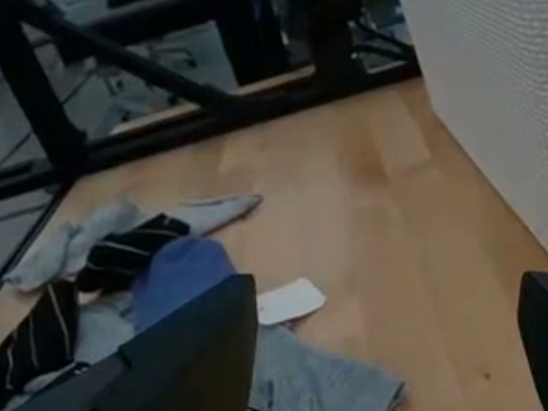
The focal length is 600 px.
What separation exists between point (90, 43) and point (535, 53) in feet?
1.982

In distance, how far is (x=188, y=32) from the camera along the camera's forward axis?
1.193m

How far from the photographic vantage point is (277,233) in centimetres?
51.4

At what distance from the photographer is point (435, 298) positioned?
37.5 cm

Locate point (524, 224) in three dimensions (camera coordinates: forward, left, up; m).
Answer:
(0.407, -0.176, -0.013)

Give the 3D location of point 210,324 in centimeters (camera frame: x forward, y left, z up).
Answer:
(8.3, 0.8, -1.6)

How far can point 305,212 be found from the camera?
1.728 ft

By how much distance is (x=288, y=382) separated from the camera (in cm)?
35.0

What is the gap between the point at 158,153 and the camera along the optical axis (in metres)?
0.807

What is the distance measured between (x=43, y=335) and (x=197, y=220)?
171 millimetres

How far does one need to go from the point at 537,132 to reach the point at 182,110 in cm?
64.6

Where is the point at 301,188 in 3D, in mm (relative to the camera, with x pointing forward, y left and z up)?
(570, -28, 16)

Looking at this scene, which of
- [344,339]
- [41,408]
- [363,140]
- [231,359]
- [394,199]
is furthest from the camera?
[363,140]

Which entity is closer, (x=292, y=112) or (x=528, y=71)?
(x=528, y=71)

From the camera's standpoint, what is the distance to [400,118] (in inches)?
25.22

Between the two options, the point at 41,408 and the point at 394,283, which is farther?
the point at 394,283

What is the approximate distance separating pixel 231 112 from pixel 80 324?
1.271ft

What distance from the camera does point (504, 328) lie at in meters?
0.333

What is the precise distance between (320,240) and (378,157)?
0.138m

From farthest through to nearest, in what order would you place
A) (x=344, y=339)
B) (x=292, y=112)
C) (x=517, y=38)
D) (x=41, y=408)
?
(x=292, y=112)
(x=344, y=339)
(x=517, y=38)
(x=41, y=408)

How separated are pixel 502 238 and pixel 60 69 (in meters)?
0.587

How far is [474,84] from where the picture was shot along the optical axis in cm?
38.8
